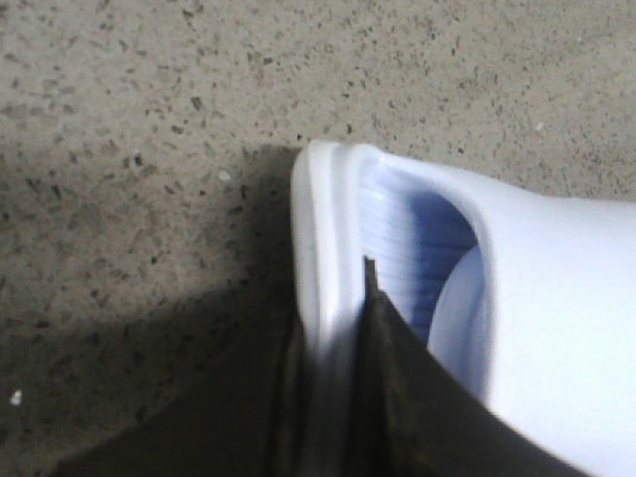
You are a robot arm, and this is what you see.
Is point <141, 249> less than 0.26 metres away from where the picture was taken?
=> yes
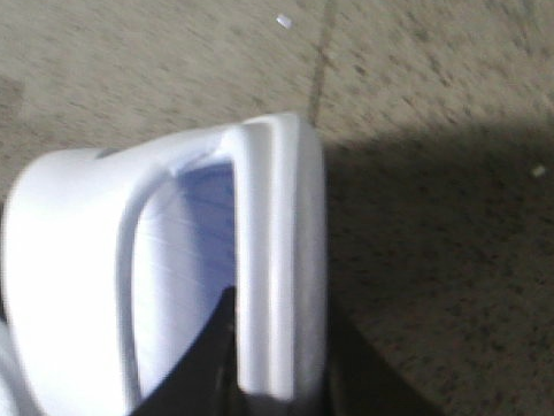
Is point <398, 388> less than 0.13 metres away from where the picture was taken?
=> yes
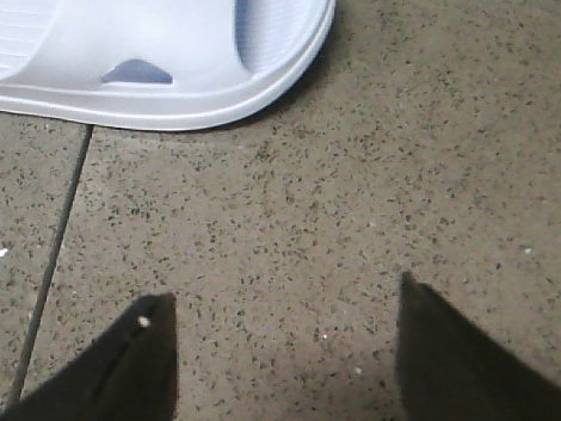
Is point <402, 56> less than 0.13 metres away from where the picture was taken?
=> no
